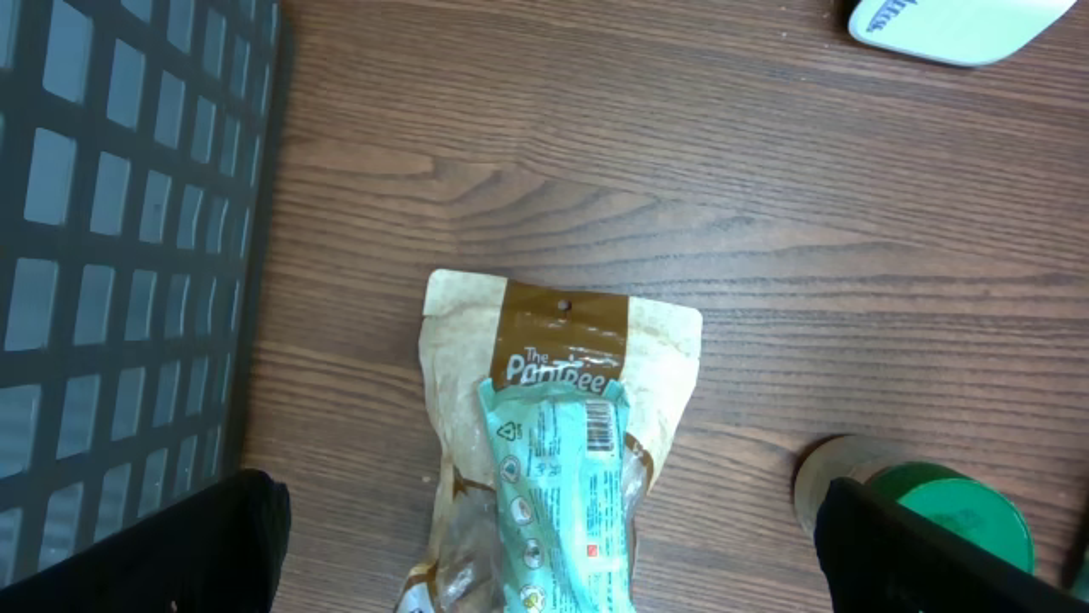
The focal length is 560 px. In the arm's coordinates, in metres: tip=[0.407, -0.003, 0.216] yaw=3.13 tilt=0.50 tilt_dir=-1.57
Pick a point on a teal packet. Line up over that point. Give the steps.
Teal packet: at (557, 426)
Where the gripper would land: (546, 390)
Offset right in the image ≈ 0.005 m
Offset up in the image ≈ -0.016 m
Image right, in the arm's axes = (cos(yaw), sin(yaw)) = (cos(3.13), sin(3.13)) = (-1.000, 0.012)
Image up, in the arm's axes = (-sin(yaw), cos(yaw)) = (-0.012, -1.000)
Move = offset right × image right + offset up × image up = 0.005 × (-1.000, 0.012) + (-0.016) × (-0.012, -1.000) = (-0.005, 0.016) m
Target = tip + move = (0.407, -0.003) + (-0.005, 0.016) = (0.402, 0.013) m
Length of the move = √((-0.005)² + 0.016²) = 0.017 m
Already lined up (within 0.02 m)? 0.017 < 0.02, so yes
